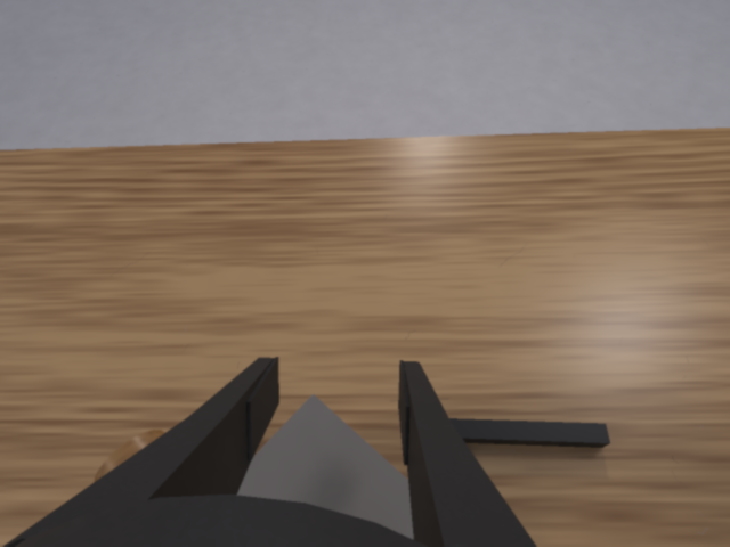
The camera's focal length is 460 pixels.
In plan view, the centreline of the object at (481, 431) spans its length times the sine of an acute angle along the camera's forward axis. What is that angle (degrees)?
2°.
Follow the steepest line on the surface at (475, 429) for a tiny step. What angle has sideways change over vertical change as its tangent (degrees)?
90°.
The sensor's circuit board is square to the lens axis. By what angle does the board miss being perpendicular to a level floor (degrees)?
57°.
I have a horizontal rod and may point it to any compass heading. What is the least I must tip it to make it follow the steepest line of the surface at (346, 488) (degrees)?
0°.
